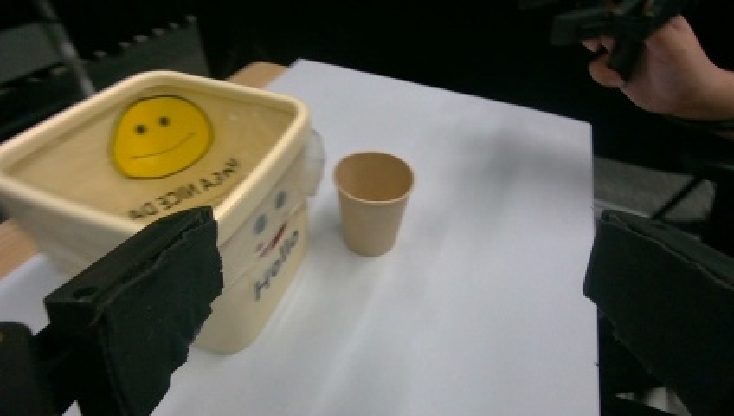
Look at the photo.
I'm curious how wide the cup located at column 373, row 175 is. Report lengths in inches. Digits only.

2.2

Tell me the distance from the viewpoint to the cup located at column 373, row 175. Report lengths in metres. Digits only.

0.375

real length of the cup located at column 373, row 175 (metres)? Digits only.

0.099

